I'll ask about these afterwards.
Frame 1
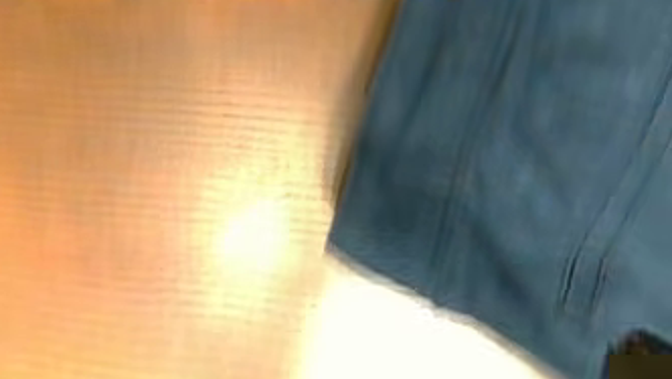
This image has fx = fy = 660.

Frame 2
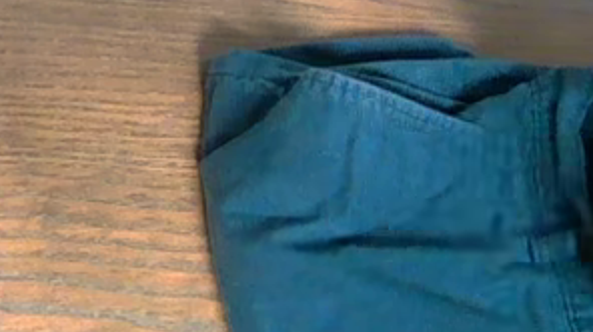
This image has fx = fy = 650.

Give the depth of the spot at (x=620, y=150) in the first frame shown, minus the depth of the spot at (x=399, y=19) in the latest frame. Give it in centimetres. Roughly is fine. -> -19 cm
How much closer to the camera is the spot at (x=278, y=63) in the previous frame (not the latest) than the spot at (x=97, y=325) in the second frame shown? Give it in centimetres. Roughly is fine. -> 9 cm
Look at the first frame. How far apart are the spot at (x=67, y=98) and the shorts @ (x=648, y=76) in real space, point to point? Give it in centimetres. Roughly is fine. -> 21 cm
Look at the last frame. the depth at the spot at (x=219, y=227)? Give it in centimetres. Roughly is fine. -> 33 cm
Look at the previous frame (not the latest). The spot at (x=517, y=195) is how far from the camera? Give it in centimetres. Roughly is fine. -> 25 cm
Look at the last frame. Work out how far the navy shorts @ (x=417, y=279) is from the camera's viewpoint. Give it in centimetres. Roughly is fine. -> 34 cm
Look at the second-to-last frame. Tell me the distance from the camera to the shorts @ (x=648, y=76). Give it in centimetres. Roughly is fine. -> 23 cm
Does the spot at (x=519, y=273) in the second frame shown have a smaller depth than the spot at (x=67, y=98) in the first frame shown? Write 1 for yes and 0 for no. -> 0
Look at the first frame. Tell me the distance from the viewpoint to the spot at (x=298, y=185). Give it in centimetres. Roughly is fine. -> 25 cm
